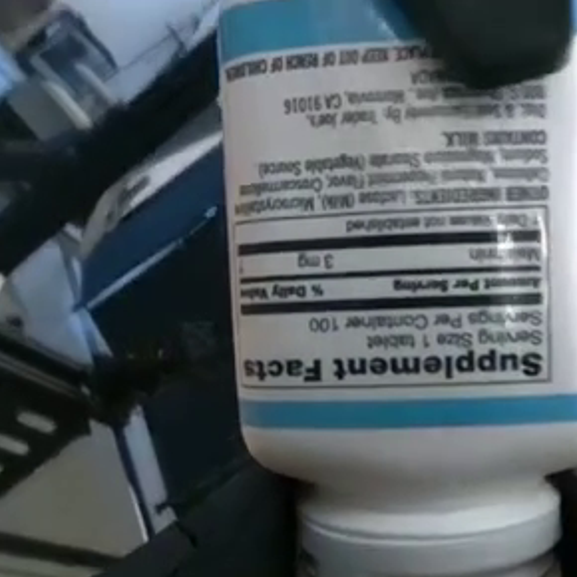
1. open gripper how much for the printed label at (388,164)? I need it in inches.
1.6 inches
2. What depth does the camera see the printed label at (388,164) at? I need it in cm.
7.8 centimetres
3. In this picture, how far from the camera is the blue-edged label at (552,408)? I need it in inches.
3.1 inches
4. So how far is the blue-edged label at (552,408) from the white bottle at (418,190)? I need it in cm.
3.1 centimetres
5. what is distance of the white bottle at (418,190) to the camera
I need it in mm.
78 millimetres
